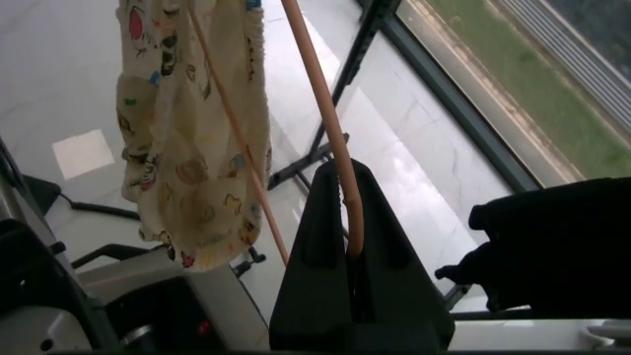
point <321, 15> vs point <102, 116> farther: point <321, 15>
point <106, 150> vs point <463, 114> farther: point <463, 114>
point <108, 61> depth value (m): 1.050
